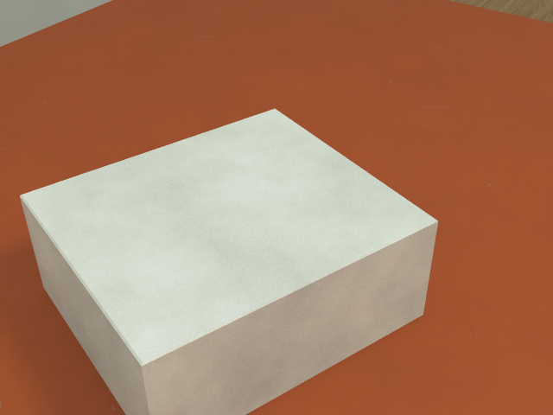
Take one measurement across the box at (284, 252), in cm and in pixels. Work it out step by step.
Physical size ≈ 15.7 cm
Edges: (69, 326), (418, 207)
Apparent size = sqrt((418 - 69)^2 + (326 - 207)^2) = 369 px
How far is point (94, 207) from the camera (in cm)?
30.3
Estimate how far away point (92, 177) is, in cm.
32.1
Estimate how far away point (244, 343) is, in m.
0.260
